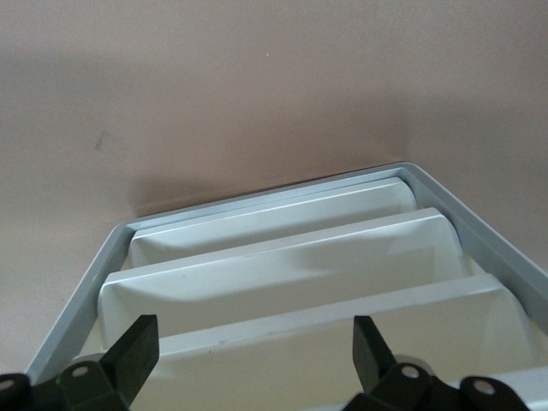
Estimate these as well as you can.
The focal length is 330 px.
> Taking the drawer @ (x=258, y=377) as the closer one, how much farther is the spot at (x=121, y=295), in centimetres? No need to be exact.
Roughly 5 cm farther from the camera.
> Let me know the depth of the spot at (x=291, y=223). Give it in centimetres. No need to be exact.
Looks like 31 cm.
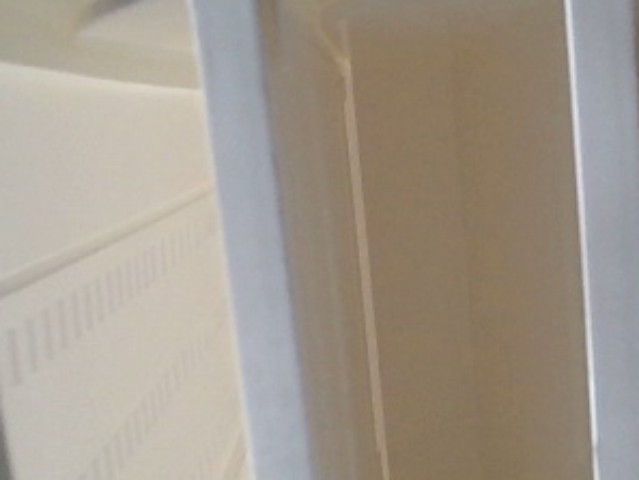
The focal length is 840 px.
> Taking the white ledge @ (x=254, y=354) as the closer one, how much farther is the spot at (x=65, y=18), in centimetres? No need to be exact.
Roughly 3 cm farther from the camera.
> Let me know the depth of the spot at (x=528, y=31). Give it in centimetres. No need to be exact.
Looks like 19 cm.
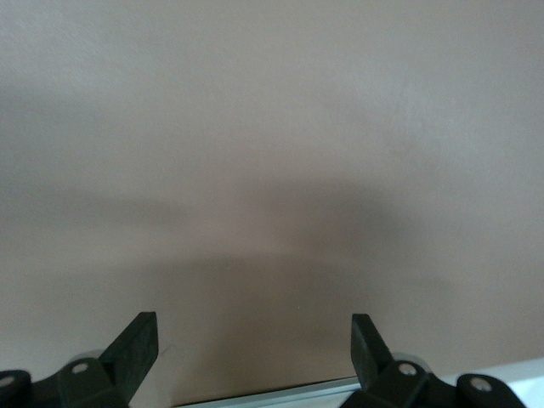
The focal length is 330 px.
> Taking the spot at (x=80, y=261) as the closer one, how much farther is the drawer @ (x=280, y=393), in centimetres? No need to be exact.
Roughly 8 cm farther from the camera.
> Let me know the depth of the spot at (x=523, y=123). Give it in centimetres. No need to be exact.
Looks like 37 cm.
